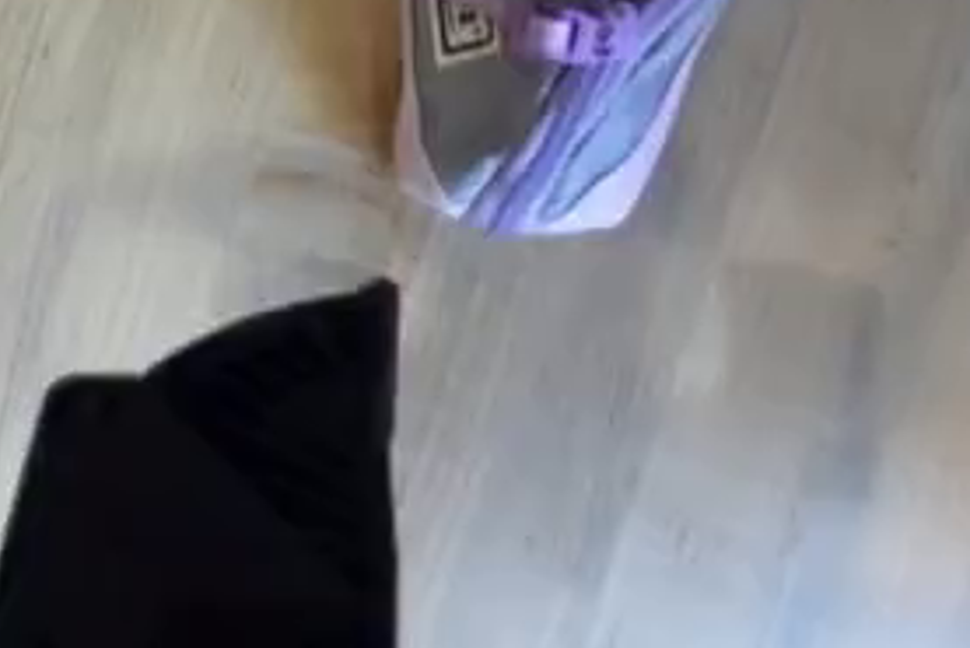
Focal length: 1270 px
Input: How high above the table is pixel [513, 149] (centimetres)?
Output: 5.5 centimeters
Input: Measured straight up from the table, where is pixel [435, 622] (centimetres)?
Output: 0.0 centimeters
